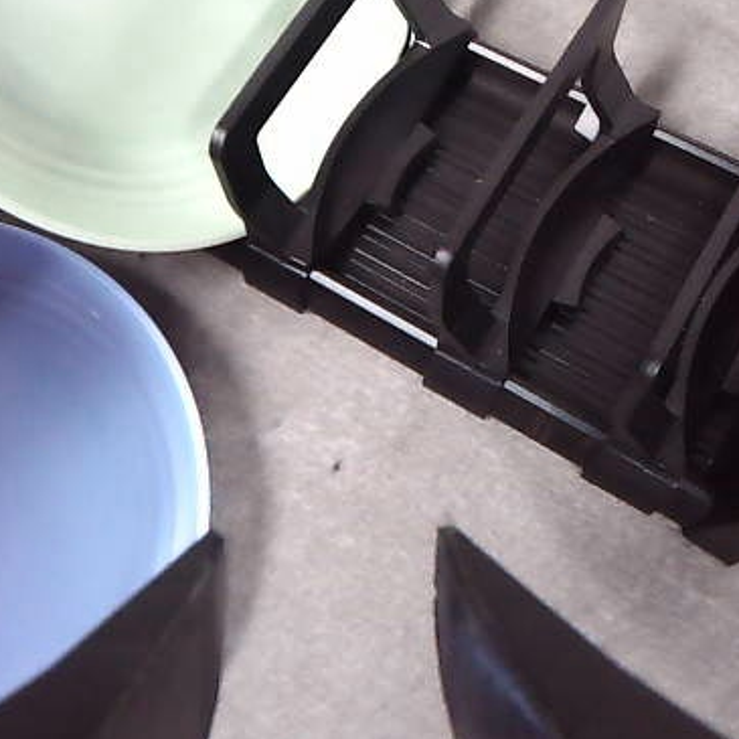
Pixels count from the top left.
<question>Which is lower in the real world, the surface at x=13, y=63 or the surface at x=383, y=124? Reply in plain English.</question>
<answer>It's the surface at x=383, y=124.</answer>
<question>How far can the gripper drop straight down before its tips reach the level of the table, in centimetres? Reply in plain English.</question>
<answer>The drop is 16.1 centimeters.</answer>
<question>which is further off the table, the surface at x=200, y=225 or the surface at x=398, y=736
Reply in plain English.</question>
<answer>It's the surface at x=200, y=225.</answer>
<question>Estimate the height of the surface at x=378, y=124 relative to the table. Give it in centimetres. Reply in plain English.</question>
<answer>Its height is 2.4 centimeters.</answer>
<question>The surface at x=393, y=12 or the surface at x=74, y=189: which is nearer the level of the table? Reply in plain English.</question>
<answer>The surface at x=393, y=12 is lower.</answer>
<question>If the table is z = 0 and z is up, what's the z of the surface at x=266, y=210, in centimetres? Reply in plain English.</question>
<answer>It's 3.5 centimeters up.</answer>
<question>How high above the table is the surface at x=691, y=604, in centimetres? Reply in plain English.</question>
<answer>It's 0.0 centimeters up.</answer>
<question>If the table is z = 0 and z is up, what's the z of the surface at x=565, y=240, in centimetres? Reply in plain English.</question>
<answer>It's 1.7 centimeters up.</answer>
